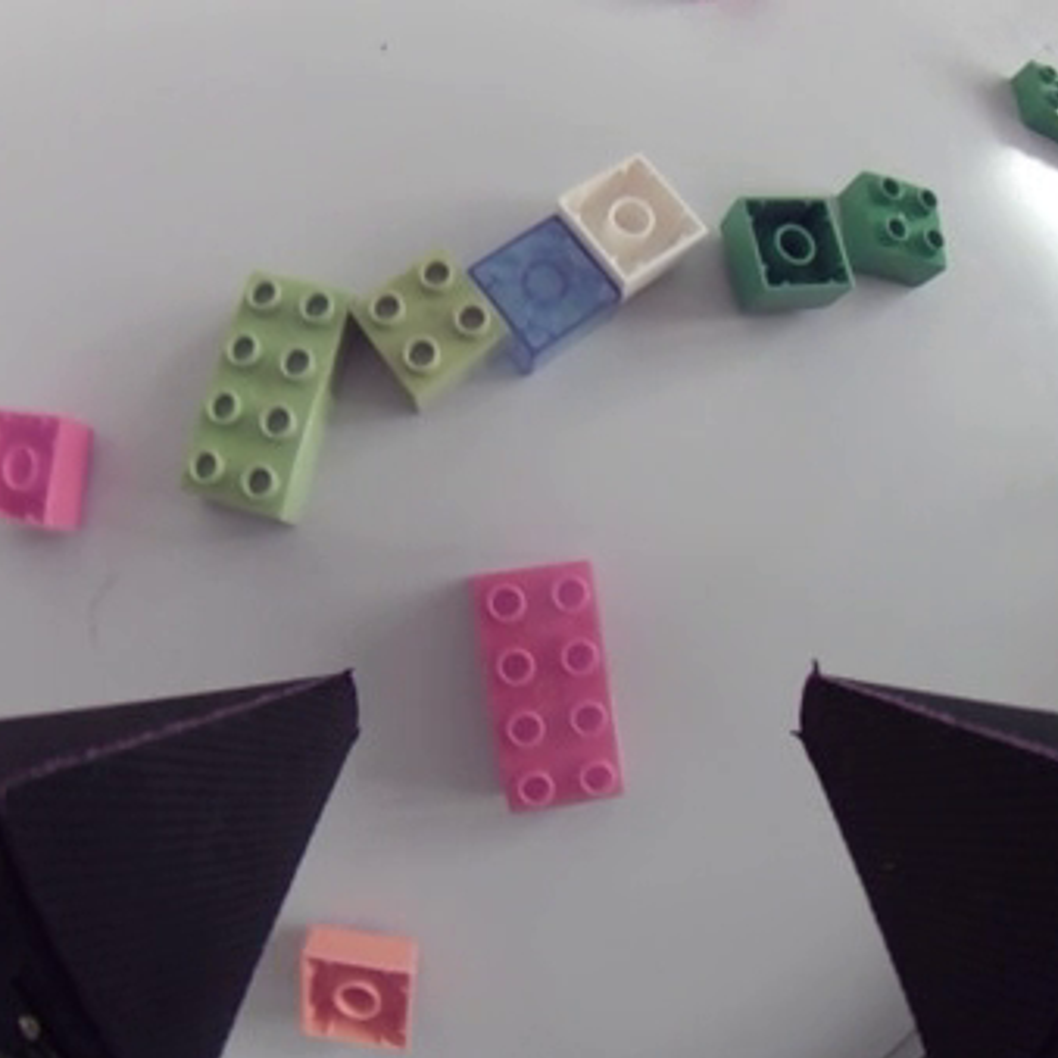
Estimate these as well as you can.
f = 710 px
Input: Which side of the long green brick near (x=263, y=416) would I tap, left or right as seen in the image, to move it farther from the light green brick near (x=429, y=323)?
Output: Right
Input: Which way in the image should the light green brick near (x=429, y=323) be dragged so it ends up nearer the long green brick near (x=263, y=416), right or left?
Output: Left
